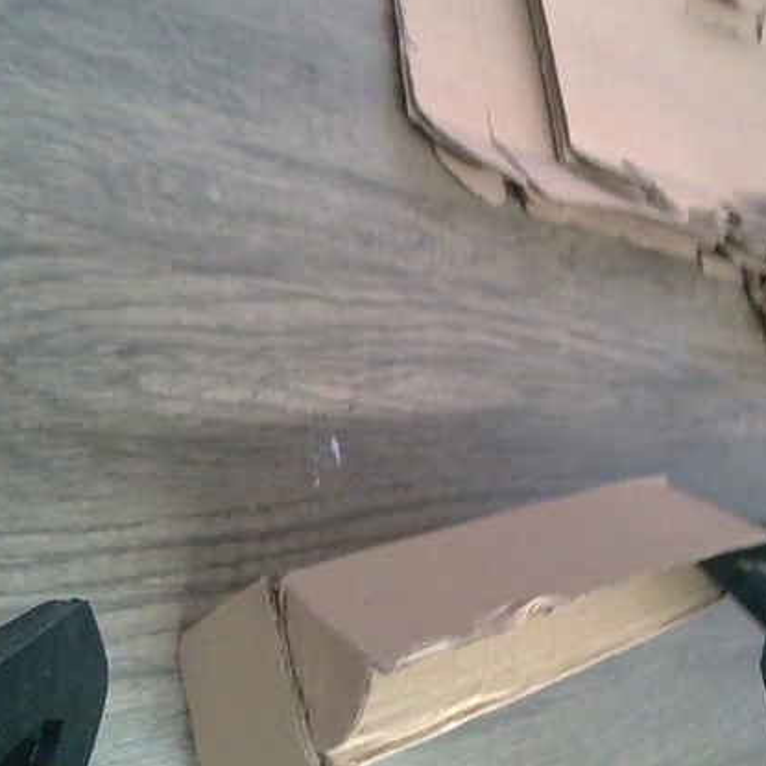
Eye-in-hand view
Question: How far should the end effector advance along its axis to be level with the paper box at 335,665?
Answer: around 5.5 cm

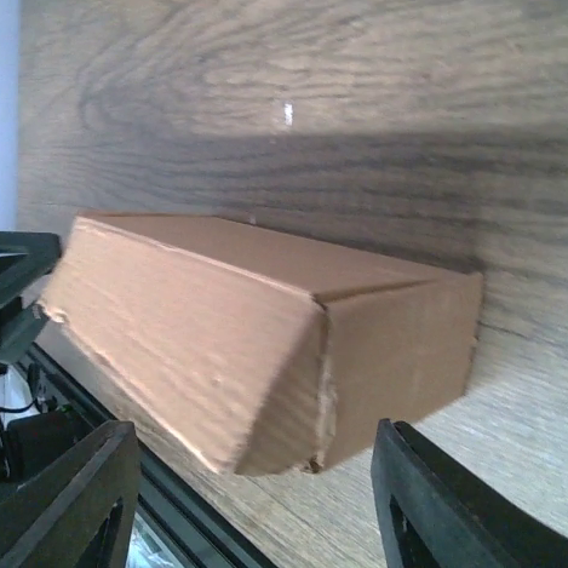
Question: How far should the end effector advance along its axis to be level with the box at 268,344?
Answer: around 3.5 cm

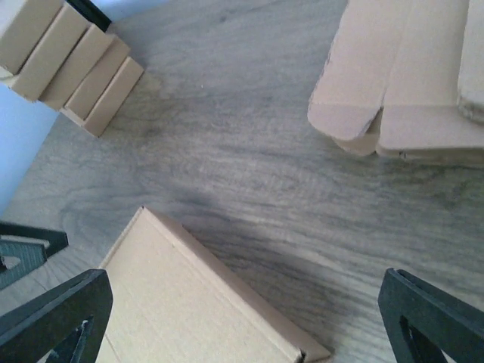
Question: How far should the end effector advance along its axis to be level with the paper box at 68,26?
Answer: around 36.2 cm

